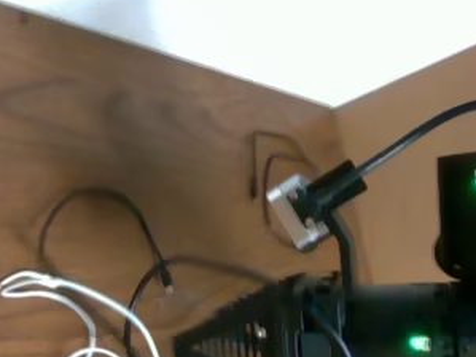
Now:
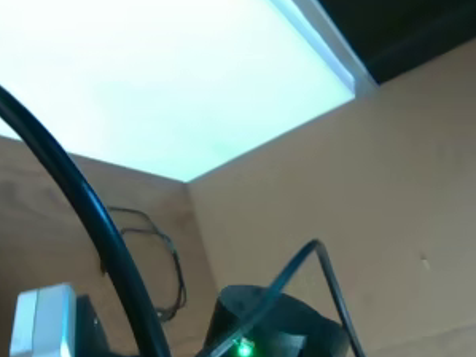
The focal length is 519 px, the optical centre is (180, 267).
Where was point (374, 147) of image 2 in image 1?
out of view
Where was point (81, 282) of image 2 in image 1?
[232, 207]
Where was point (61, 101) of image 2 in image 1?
[226, 14]
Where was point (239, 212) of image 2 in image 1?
[392, 142]
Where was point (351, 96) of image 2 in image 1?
out of view
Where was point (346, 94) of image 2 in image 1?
out of view
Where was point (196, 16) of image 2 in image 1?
out of view
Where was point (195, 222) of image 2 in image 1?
[340, 151]
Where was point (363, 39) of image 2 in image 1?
out of view
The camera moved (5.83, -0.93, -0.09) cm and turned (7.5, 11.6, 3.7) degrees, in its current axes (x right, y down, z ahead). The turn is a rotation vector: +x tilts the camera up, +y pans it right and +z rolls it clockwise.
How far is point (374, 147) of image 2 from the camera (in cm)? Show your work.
In image 1: out of view, so can't triangulate
Depth ≈ 86.5 cm
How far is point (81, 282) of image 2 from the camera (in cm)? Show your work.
In image 1: (232, 207)
Lens distortion: small
Corrected for the turn = (232, 207) rotated by (-7.5, -11.6, -3.7) degrees = (125, 276)
Parallax in x = 125 - 81 = 44 px
Pixels from centre = 125 - 180 = -55 px
Depth = (focal length * move right - pixels from centre * move ahead) / parallax = (519 * 5.83 - (-55) * (-0.09)) / 44 = (3025.77 - 4.95) / 44 = 3020.82 / 44 = 68.7 cm
